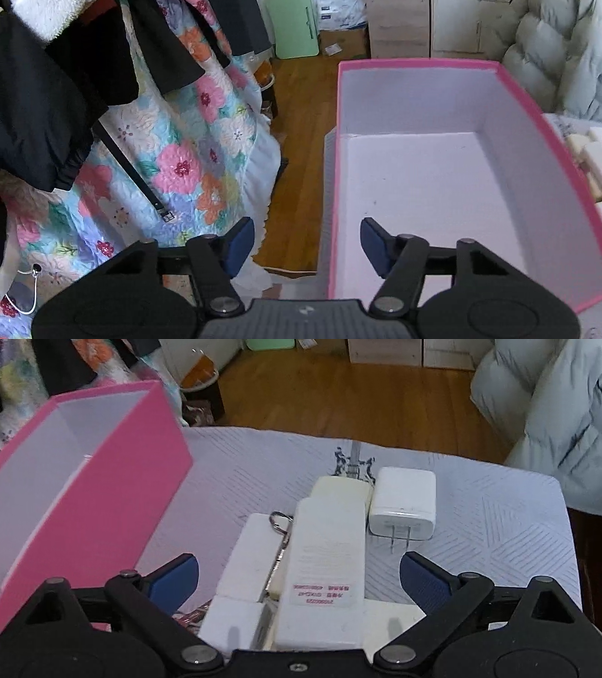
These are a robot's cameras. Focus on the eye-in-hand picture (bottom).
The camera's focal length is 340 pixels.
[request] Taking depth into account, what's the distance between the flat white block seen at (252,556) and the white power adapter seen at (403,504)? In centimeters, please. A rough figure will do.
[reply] 12 cm
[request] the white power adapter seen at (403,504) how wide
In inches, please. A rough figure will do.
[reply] 2 in
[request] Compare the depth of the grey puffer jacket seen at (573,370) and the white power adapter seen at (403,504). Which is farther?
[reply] the grey puffer jacket
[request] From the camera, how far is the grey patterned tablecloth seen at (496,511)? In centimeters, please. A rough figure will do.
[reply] 26 cm
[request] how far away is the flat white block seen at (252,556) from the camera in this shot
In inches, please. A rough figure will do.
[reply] 10 in
